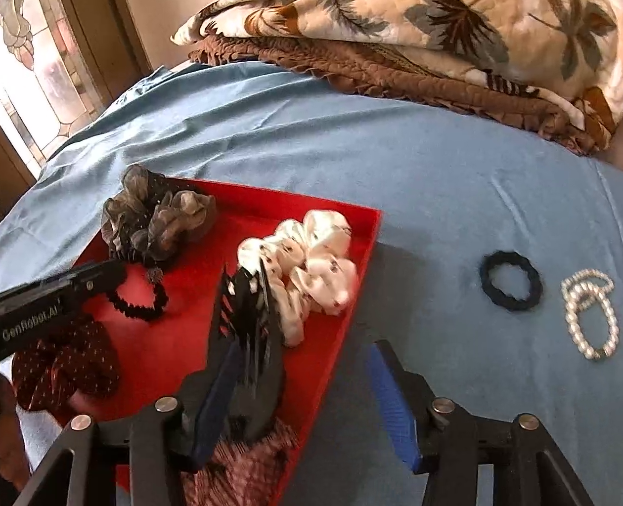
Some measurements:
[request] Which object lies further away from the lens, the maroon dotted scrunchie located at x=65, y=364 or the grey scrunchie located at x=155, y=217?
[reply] The grey scrunchie.
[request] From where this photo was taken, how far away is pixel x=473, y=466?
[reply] Around 1.9 in.
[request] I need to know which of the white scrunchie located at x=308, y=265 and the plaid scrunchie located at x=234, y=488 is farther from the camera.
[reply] The white scrunchie.
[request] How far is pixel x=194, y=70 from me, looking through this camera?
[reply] Around 20.6 in.
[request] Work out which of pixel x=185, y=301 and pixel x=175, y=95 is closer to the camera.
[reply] Pixel x=185, y=301.
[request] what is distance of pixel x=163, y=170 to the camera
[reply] Around 13.0 in.
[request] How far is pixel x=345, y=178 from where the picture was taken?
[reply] Around 11.5 in.
